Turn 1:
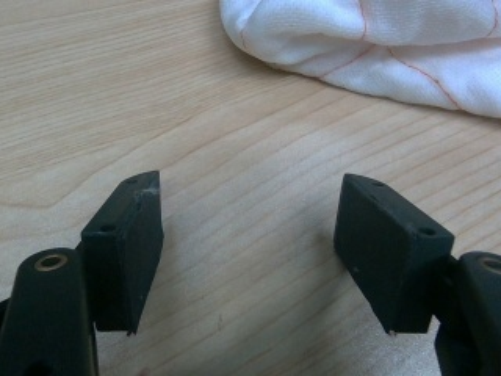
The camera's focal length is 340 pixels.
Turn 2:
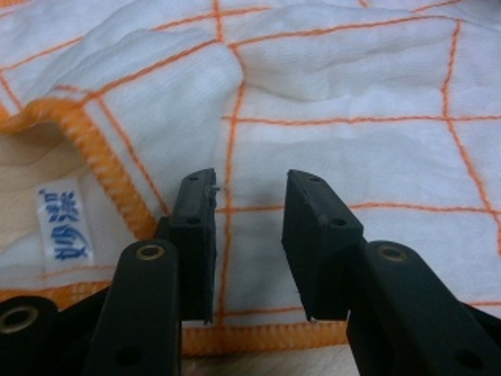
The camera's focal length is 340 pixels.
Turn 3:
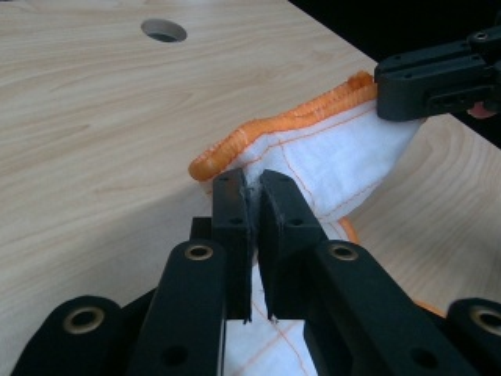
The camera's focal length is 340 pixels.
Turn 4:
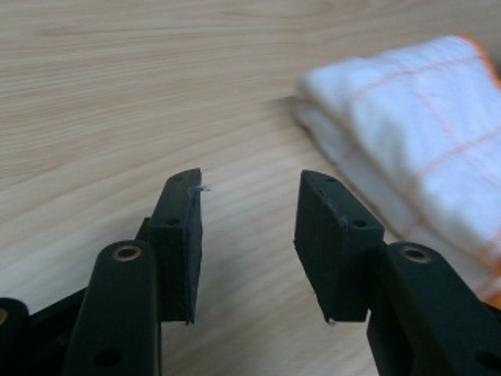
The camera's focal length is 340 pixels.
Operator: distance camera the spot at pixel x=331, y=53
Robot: around 0.234 m
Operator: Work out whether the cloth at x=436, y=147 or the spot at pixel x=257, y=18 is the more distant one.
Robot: the spot at pixel x=257, y=18
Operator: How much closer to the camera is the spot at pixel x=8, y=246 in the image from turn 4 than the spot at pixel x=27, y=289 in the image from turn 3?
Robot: 0.051 m
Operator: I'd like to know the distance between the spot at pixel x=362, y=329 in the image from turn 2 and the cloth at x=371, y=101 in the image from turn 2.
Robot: around 0.112 m
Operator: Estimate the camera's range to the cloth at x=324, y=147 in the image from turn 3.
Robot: around 0.145 m
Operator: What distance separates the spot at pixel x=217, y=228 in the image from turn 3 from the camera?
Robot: around 0.076 m
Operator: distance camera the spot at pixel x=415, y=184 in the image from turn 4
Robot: around 0.148 m
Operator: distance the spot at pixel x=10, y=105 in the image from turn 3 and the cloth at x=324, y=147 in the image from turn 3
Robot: around 0.226 m
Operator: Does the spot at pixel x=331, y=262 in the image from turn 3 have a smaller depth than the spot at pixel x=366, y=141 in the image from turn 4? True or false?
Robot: true
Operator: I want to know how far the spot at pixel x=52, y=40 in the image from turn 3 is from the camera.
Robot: around 0.292 m
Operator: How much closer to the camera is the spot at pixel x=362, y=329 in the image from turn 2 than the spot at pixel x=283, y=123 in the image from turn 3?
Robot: 0.061 m
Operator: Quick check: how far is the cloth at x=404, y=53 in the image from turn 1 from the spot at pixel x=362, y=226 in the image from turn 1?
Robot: around 0.084 m
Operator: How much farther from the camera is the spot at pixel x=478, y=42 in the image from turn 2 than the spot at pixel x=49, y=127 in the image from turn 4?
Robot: 0.028 m
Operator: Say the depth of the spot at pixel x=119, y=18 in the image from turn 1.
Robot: around 0.155 m
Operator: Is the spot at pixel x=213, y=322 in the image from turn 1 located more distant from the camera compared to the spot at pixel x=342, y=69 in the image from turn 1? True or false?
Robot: false
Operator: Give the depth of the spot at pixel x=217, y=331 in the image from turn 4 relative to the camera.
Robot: around 0.114 m
